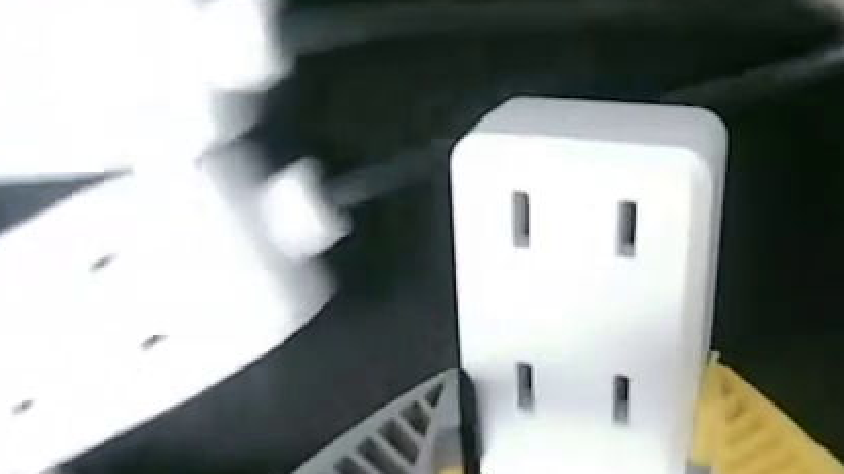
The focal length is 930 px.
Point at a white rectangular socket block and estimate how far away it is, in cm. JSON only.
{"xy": [587, 203], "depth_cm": 10.3}
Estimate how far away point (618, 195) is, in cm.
10.2
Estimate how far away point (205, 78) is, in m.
0.114
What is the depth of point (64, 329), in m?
0.122
